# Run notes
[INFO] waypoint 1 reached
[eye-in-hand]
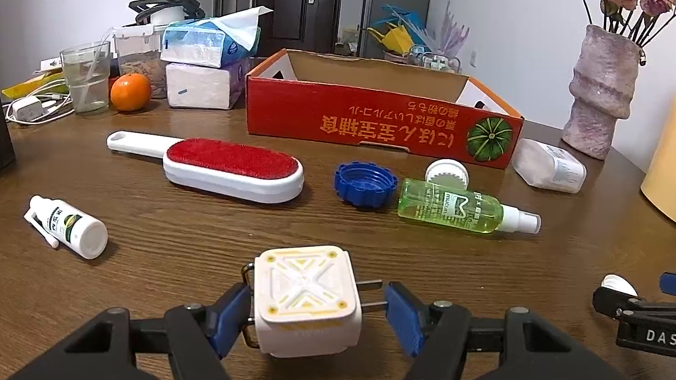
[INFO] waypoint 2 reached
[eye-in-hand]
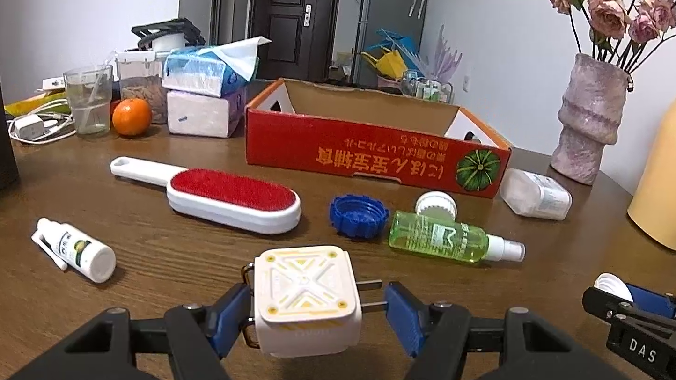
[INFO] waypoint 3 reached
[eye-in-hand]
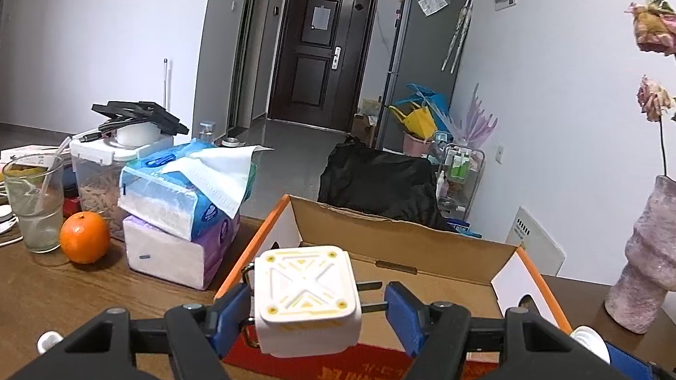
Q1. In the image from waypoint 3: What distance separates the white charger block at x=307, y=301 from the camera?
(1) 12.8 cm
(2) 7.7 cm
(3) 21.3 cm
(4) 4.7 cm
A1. 1

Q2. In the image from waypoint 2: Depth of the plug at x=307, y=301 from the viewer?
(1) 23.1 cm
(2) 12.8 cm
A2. 2

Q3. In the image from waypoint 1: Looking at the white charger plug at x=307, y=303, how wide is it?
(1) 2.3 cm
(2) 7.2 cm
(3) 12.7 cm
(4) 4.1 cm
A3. 4

